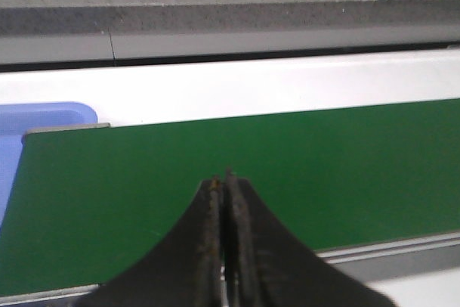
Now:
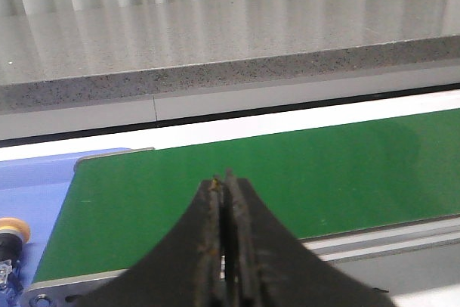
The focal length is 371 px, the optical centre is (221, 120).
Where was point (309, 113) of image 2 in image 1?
[275, 66]
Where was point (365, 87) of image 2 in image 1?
[336, 41]
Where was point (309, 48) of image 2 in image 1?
out of view
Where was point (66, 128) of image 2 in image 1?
[9, 59]
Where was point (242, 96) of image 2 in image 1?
[208, 41]
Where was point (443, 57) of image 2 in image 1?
[418, 18]
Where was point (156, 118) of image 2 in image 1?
[114, 56]
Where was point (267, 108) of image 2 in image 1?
[233, 55]
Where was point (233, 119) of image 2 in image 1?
[196, 65]
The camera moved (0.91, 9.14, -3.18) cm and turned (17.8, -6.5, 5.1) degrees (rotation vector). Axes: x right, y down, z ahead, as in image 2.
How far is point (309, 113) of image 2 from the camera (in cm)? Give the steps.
Match in image 1: (275, 66)
Lens distortion: small
With the camera's turn undone = (275, 66) rotated by (-17.8, 6.5, -5.1) degrees = (319, 176)
Shift in y = 176 - 113 = 63 px
Pixels from centre = 176 - 120 = 56 px
Depth = (focal length × move down - pixels from centre × move ahead) / shift = (371 × 9.14 - 56 × (-3.18)) / 63 = (3390.94 - (-178.08)) / 63 = 3569.02 / 63 = 56.7 cm
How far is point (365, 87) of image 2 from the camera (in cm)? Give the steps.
Match in image 1: (336, 41)
Lens distortion: small
With the camera's turn undone = (336, 41) rotated by (-17.8, 6.5, -5.1) degrees = (379, 145)
Shift in y = 145 - 87 = 58 px
Pixels from centre = 145 - 120 = 25 px
Depth = (focal length × move down - pixels from centre × move ahead) / shift = (371 × 9.14 - 25 × (-3.18)) / 58 = (3390.94 - (-79.5)) / 58 = 3470.44 / 58 = 59.8 cm
